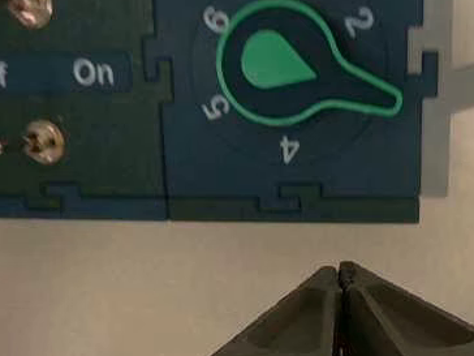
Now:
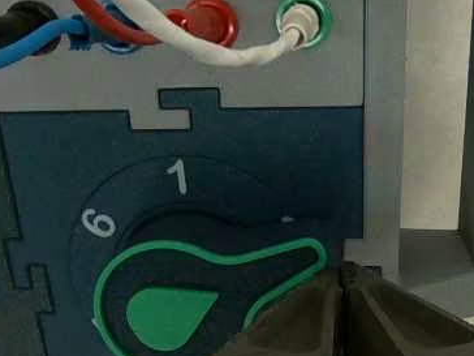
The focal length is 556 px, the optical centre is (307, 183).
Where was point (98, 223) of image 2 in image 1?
[216, 20]
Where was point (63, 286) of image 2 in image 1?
[183, 77]
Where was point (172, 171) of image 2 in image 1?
out of view
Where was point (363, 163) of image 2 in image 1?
out of view
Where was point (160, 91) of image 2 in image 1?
out of view
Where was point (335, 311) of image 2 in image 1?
on the gripper
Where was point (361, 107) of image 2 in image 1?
out of view
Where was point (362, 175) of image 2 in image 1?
out of view
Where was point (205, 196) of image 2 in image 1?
out of view
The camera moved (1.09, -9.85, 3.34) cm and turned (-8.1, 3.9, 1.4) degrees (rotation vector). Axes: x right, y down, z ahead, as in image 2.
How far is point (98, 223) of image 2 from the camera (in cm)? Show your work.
Match in image 1: (216, 20)
Lens distortion: small
Corrected for the turn = (216, 20) rotated by (8.1, -3.9, -1.4) degrees = (165, -70)
Disparity in y = -70 − 223 = -293 px
Pixels from centre = -70 − 183 = -253 px
Depth = (focal length × move down − pixels from centre × move ahead) / disparity = (556 × (-9.85) − (-253) × 3.34) / (-293) = (-5476.6 − (-845.02)) / (-293) = -4631.58 / (-293) = 15.8 cm
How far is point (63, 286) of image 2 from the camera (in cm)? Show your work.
Match in image 1: (183, 77)
Lens distortion: small
Corrected for the turn = (183, 77) rotated by (8.1, -3.9, -1.4) degrees = (133, -6)
Disparity in y = -6 − 286 = -292 px
Pixels from centre = -6 − 183 = -189 px
Depth = (focal length × move down − pixels from centre × move ahead) / disparity = (556 × (-9.85) − (-189) × 3.34) / (-292) = (-5476.6 − (-631.26)) / (-292) = -4845.34 / (-292) = 16.6 cm
